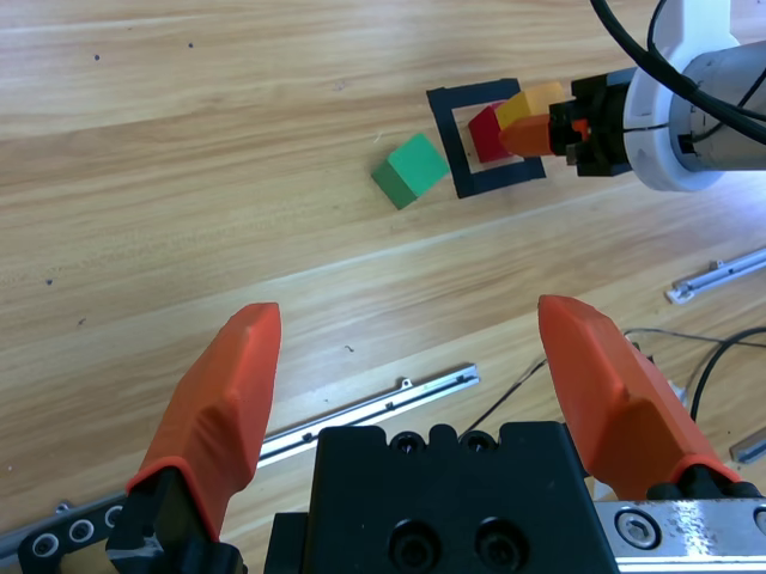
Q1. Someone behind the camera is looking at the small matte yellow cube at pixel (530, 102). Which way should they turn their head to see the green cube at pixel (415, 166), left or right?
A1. Left.

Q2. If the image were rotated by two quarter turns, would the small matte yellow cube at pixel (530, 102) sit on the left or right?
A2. Left.

